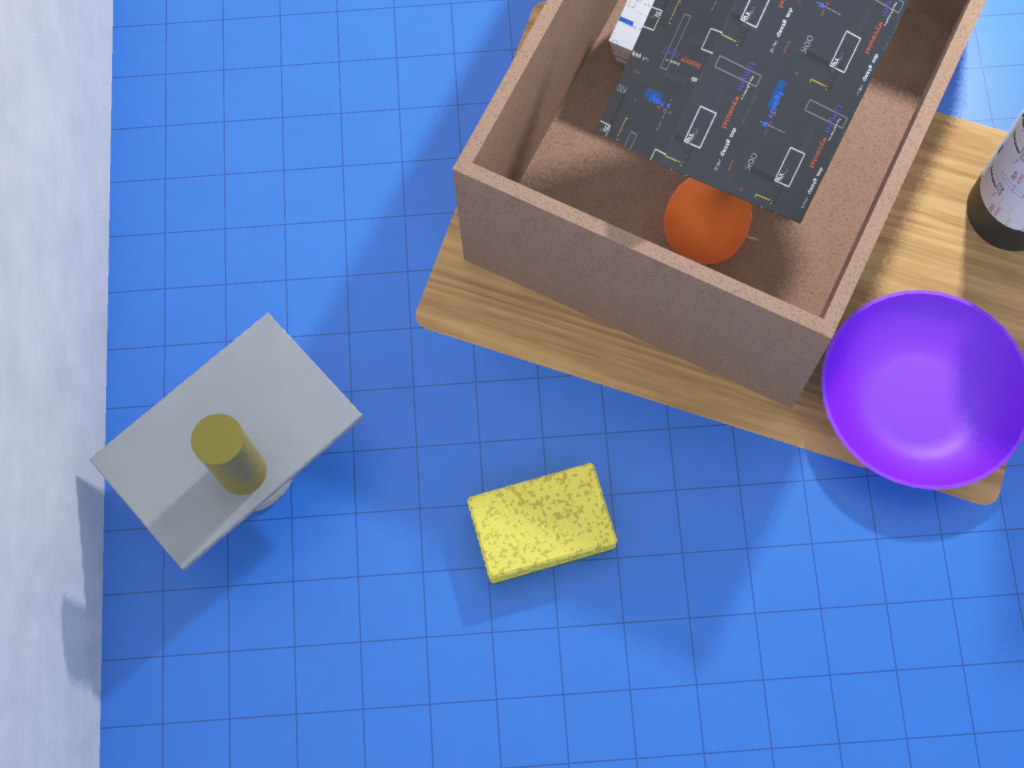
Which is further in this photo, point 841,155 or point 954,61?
point 841,155

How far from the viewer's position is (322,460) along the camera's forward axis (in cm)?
117.0

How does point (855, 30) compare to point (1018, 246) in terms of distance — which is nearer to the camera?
point (855, 30)

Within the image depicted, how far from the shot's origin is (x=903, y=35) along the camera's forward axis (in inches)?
50.29

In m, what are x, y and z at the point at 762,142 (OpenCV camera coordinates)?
(0.180, -0.174, 1.039)

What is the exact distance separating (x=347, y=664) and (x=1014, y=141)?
0.651m

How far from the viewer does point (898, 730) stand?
1.096 meters

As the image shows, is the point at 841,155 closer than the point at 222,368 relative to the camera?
No

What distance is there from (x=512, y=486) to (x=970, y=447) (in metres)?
0.368

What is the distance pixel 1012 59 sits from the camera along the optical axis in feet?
4.172

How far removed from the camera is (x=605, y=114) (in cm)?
107.6

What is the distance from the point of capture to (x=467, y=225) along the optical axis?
114.8 cm

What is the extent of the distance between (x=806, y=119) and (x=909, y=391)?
25.9 centimetres

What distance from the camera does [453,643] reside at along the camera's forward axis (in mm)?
1123

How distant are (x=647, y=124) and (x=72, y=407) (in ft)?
1.576

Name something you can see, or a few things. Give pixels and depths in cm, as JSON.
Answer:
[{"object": "sponge", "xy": [542, 523], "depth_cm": 112.1}]

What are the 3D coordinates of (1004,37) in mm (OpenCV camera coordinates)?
(436, -307, 1279)

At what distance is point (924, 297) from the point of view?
1.173 metres
